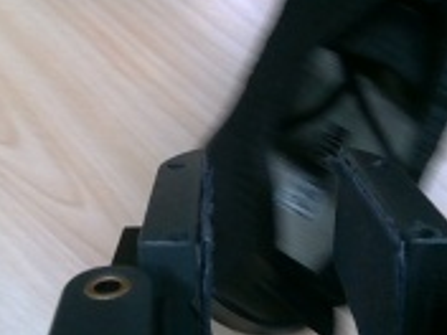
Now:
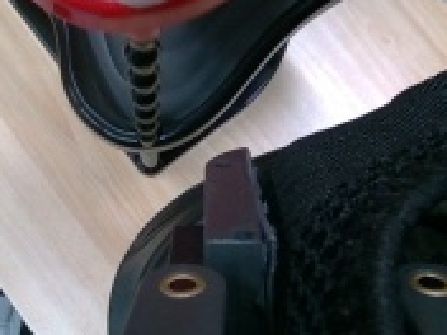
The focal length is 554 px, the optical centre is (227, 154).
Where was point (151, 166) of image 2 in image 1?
out of view
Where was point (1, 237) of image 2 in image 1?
out of view
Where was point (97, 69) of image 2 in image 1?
out of view
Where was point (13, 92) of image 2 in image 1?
out of view
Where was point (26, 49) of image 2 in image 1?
out of view
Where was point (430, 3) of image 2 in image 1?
out of view
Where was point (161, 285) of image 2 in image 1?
on the gripper
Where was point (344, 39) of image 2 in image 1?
out of view
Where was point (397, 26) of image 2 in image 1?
out of view
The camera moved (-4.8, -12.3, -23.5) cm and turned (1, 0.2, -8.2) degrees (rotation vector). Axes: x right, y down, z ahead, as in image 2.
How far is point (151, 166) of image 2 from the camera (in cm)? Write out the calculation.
Same point in image 1: out of view, so can't triangulate
Depth ≈ 47.7 cm
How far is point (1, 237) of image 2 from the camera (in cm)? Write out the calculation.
Same point in image 1: out of view, so can't triangulate
Depth ≈ 46.6 cm
